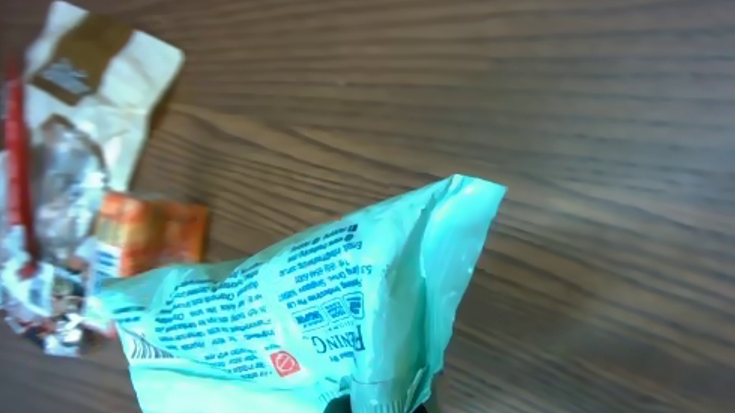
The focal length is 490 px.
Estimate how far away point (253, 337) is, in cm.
11.0
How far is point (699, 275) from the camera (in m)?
0.176
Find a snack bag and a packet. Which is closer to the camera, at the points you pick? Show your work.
Snack bag: at (304, 325), depth ≈ 10.3 cm
Packet: at (17, 250), depth ≈ 31.7 cm
Compare the depths: 10.3 < 31.7
Answer: snack bag
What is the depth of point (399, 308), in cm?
9.3
